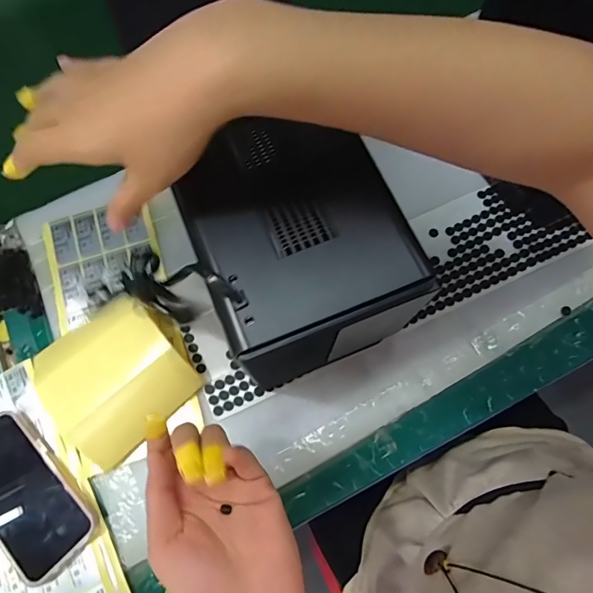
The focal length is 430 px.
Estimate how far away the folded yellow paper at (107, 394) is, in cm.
41.5
